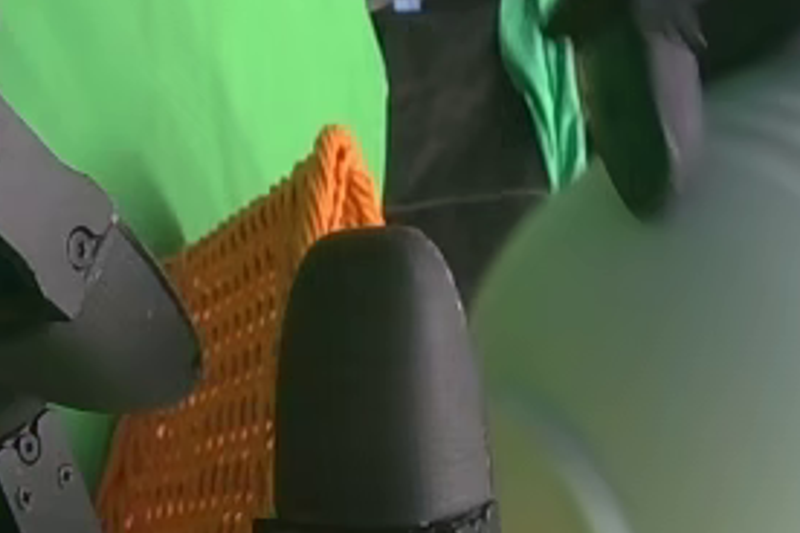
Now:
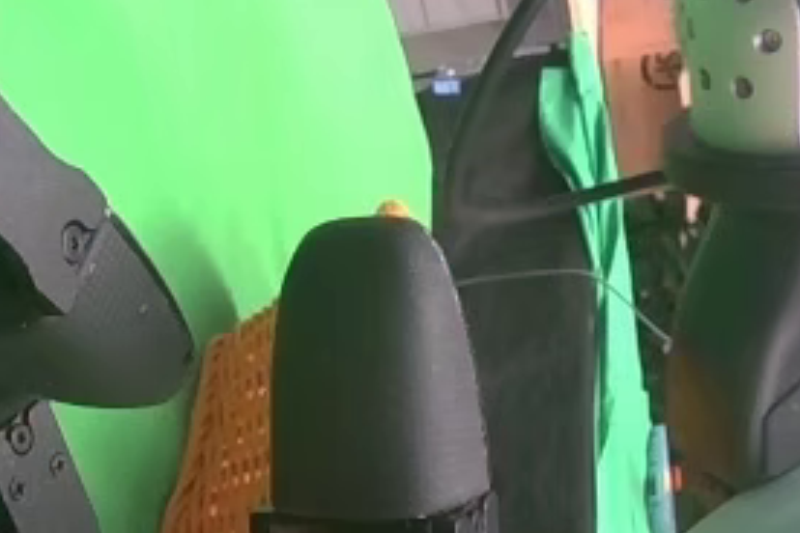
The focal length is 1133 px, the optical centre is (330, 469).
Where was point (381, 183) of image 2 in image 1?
[333, 105]
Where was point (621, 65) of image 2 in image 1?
out of view
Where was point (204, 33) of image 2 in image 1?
out of view
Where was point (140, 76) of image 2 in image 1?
out of view
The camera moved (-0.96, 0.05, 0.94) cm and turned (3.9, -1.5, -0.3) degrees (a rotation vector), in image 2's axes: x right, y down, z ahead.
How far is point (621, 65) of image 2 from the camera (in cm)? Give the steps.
Match in image 1: out of view, so can't triangulate
Estimated depth ≈ 216.9 cm
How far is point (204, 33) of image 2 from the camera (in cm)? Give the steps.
Match in image 1: out of view, so can't triangulate
Estimated depth ≈ 48.3 cm
